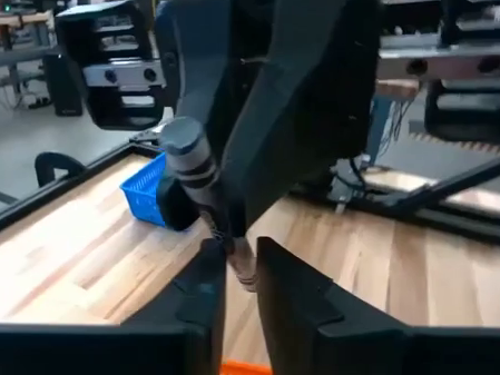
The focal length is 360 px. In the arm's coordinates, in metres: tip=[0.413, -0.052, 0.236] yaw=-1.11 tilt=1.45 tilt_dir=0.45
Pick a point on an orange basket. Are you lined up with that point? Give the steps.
Orange basket: at (243, 374)
Where the gripper would land if it went straight down: (245, 256)
Gap right in the image ≈ 0.024 m
Gap up in the image ≈ 0.096 m, after correcting for the viewing angle (in raw pixels, the point is below the landing spot)
Image right, in the arm's axes = (cos(yaw), sin(yaw)) = (cos(-1.11), sin(-1.11)) = (0.445, -0.896)
Image up, in the arm's axes = (-sin(yaw), cos(yaw)) = (0.896, 0.445)
Move = gap right × image right + gap up × image up = 0.024 × (0.445, -0.896) + 0.096 × (0.896, 0.445) = (0.097, 0.021) m
Target = tip + move = (0.413, -0.052) + (0.097, 0.021) = (0.510, -0.031) m
Distance to move = √(0.097² + 0.021²) = 0.099 m
Lined up (within 0.02 m)? 0.099 ≥ 0.02, so no
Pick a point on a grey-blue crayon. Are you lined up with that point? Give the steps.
Grey-blue crayon: at (190, 160)
Where the gripper would land if it went straight down: (245, 256)
Gap right in the image ≈ -0.017 m
Gap up in the image ≈ -0.023 m, after correcting for the viewing angle (in raw pixels, the point is above the landing spot)
Image right, in the arm's axes = (cos(yaw), sin(yaw)) = (cos(-1.11), sin(-1.11)) = (0.445, -0.896)
Image up, in the arm's axes = (-sin(yaw), cos(yaw)) = (0.896, 0.445)
Move = gap right × image right + gap up × image up = -0.017 × (0.445, -0.896) + (-0.023) × (0.896, 0.445) = (-0.028, 0.005) m
Target = tip + move = (0.413, -0.052) + (-0.028, 0.005) = (0.385, -0.047) m
Distance to move = √((-0.028)² + 0.005²) = 0.028 m
Lined up (within 0.02 m)? 0.028 ≥ 0.02, so no
